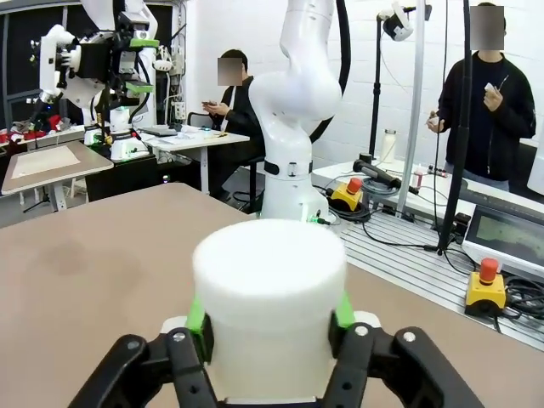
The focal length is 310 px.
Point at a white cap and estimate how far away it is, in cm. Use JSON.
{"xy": [269, 274], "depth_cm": 11.1}
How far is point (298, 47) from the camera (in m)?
0.582
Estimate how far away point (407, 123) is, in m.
2.171
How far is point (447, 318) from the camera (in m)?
0.295
